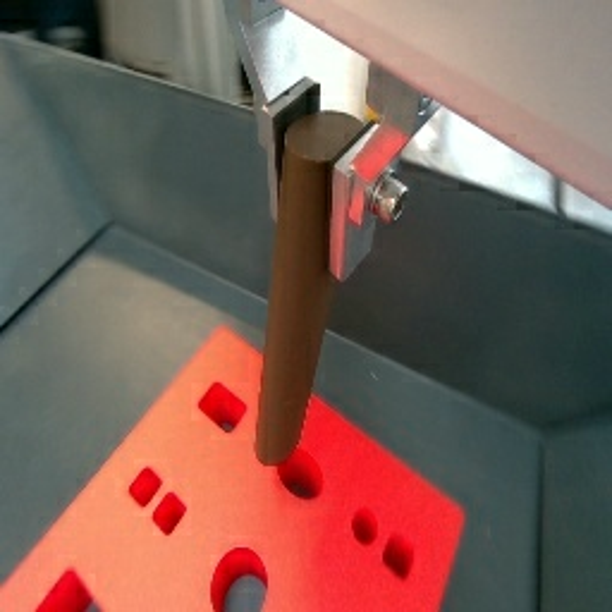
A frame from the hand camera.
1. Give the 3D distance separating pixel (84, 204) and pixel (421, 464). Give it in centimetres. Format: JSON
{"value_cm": 46.2}
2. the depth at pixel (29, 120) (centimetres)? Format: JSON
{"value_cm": 45.6}
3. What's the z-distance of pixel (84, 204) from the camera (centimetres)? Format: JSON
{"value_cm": 47.9}
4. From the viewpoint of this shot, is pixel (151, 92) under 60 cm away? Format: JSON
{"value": true}
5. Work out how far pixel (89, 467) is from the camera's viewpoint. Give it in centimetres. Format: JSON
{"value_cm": 32.5}
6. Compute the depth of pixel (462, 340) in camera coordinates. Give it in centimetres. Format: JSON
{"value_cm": 35.0}
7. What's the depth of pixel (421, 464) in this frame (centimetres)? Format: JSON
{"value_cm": 33.1}
